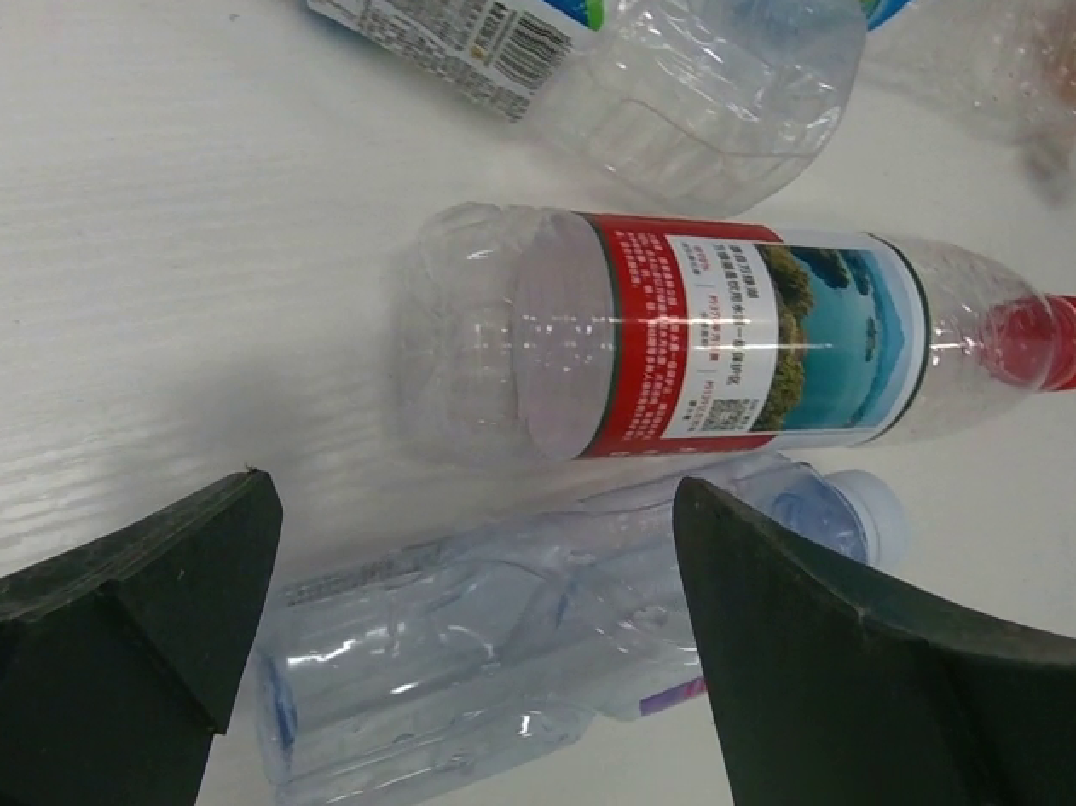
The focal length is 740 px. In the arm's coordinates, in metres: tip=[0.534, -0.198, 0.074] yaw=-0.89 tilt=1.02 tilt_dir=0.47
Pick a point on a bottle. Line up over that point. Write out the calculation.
Bottle: pixel (614, 336)
Where the gripper would land: (410, 483)
Offset right in the picture ~ 0.033 m
Offset up in the picture ~ 0.033 m
Picture right, in the arm's axes = (cos(yaw), sin(yaw)) = (cos(-0.89), sin(-0.89)) = (0.629, -0.777)
Picture up, in the arm's axes = (-sin(yaw), cos(yaw)) = (0.777, 0.629)
Move = offset right * picture right + offset up * picture up = 0.033 * (0.629, -0.777) + 0.033 * (0.777, 0.629) = (0.046, -0.005) m
Target = tip + move = (0.534, -0.198) + (0.046, -0.005) = (0.580, -0.203) m
Distance to move = sqrt(0.046**2 + (-0.005)**2) = 0.046 m
Lined up before moving (within 0.02 m)? 0.046 >= 0.02, so no
